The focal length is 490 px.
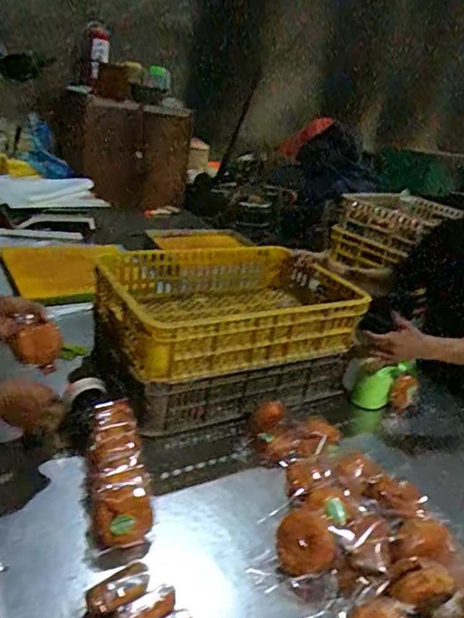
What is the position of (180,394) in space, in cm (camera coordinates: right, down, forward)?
(-11.5, 19.1, 110.3)

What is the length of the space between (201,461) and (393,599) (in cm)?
46.1

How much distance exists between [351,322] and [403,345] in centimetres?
17.6

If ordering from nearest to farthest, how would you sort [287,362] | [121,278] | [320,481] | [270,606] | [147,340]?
[270,606] < [320,481] < [147,340] < [287,362] < [121,278]

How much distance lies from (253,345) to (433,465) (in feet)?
1.61

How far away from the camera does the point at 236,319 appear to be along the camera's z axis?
1.09 metres

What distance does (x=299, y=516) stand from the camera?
85.6 centimetres

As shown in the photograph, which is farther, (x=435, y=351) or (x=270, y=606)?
(x=435, y=351)

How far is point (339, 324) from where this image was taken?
49.18 inches

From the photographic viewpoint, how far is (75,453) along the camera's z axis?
1.01 meters

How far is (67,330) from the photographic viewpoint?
5.203 feet

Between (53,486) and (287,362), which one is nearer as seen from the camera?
(53,486)

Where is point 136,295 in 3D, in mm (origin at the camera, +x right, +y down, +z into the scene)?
(-290, -42, 1506)

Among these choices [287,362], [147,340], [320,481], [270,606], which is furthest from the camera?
[287,362]

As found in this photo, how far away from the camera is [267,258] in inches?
61.89

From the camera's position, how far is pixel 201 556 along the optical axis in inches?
32.77

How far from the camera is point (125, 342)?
114.5cm

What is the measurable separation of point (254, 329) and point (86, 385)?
38.9 centimetres

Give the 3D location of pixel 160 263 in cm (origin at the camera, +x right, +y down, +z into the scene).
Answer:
(-20.9, -13.5, 144.7)

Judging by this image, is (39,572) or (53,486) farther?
(53,486)

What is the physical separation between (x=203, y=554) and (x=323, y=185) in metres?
1.25

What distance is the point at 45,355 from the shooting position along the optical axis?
108.3 centimetres

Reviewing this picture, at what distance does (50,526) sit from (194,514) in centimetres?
25.6
